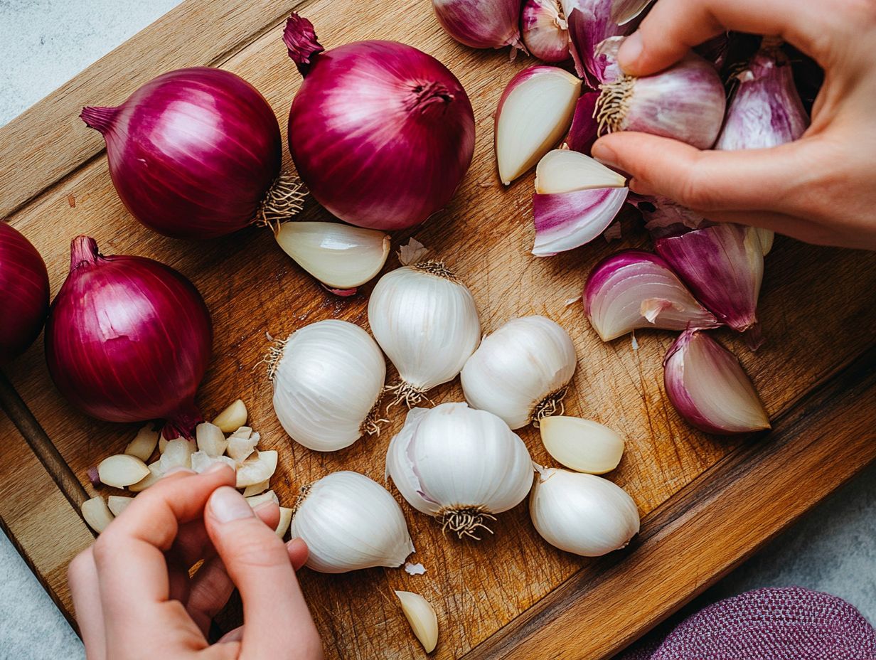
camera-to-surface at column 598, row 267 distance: 16.6 in
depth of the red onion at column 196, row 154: 14.9 in
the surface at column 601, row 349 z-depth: 16.9 in
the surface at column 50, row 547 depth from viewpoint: 16.4 in
